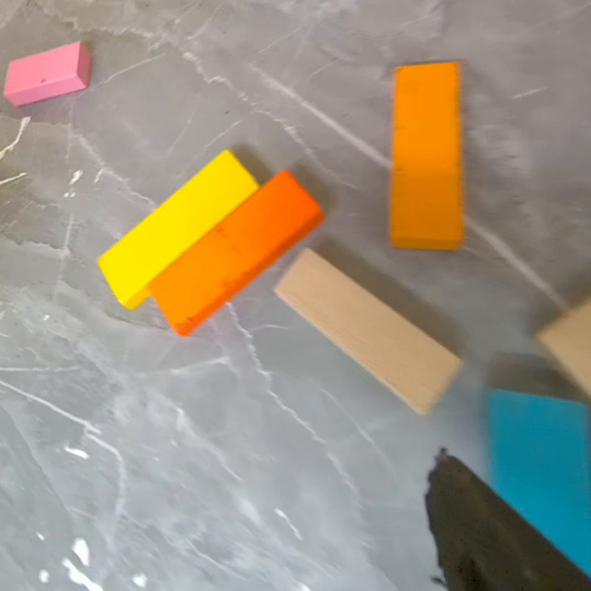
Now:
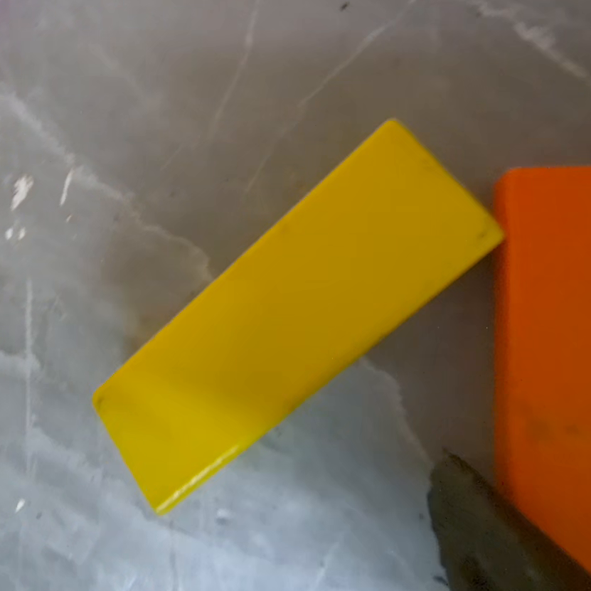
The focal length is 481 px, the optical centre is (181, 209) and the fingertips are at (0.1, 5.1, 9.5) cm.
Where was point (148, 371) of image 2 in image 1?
[123, 248]
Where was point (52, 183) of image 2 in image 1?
[91, 173]
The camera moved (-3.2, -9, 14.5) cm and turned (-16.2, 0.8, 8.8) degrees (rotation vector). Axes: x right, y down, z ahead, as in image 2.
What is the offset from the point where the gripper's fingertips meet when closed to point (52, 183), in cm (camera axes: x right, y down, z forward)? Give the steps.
Match in image 1: (91, 173)
Lens distortion: small
With the camera's turn undone = (91, 173) rotated by (16.2, -0.8, -8.8) degrees = (63, 46)
Shift in y = 46 - 183 = -137 px
Pixels from centre = 46 - 209 = -163 px
Depth = (focal length * move down - pixels from centre * move ahead) / shift = (481 * (-9) - (-163) * 14.5) / (-137) = (-4329 - (-2363.5)) / (-137) = -1965.5 / (-137) = 14.3 cm
Right of the camera = (x - centre x) * depth / focal length = (52 - 181) * 14.3 / 481 = -3.8 cm
Down from the camera = (y - centre y) * depth / focal length = (183 - 209) * 14.3 / 481 = -0.8 cm
From the fingertips = (right, down, depth) - fingertips = (-3.8, -0.8, 14.3) - (0.1, 5.1, 9.5) = (-3.9, -5.9, 4.8) cm
Between the fingers? no
